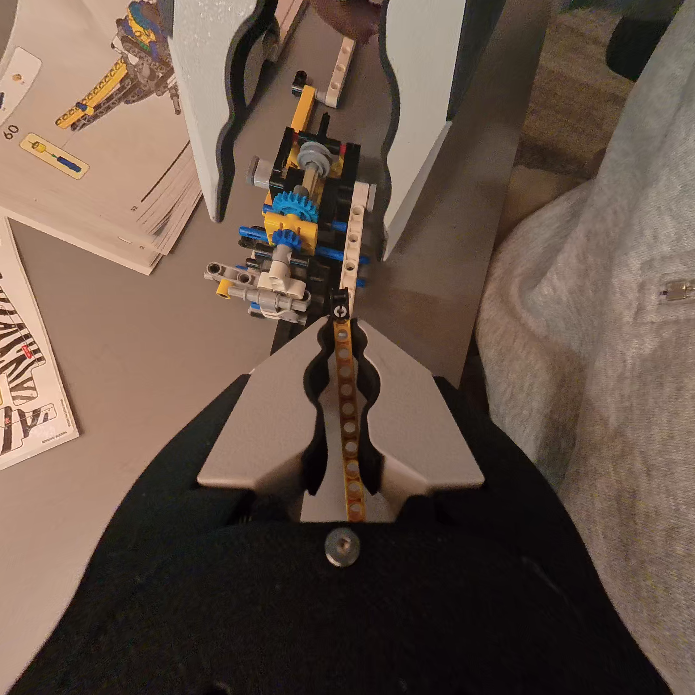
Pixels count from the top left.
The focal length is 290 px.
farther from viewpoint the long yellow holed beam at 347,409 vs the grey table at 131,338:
the grey table
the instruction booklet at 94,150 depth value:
185 mm
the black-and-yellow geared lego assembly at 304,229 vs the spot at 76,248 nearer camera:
the black-and-yellow geared lego assembly at 304,229
